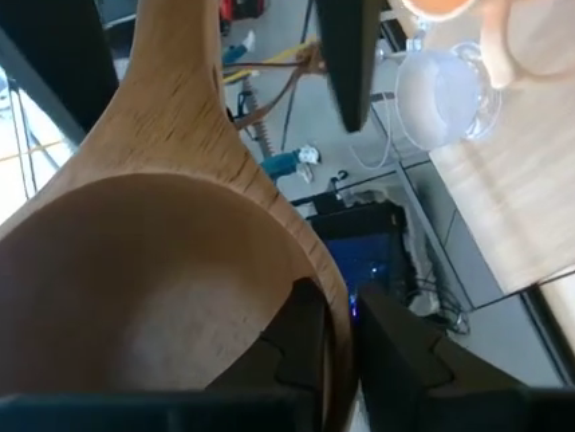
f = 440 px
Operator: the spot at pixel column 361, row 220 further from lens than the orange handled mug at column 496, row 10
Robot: yes
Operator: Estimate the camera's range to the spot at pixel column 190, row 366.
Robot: 4.7 inches
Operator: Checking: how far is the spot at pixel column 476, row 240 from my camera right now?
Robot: 13.1 inches
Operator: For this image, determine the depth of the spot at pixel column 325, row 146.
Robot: 131.6 inches
